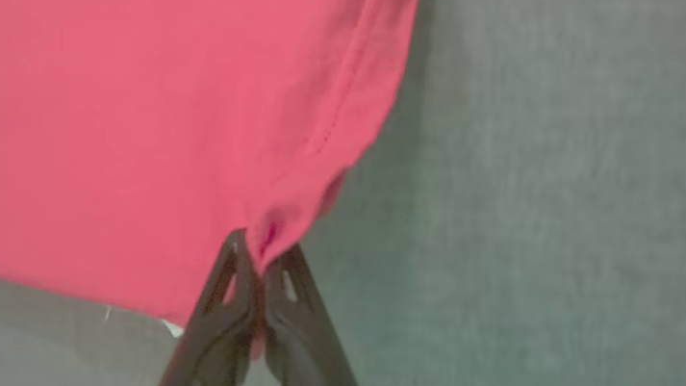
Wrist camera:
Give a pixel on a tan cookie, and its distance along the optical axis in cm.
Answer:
not visible
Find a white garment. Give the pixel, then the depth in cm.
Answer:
not found
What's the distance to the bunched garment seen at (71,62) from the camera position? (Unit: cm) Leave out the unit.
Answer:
20.6
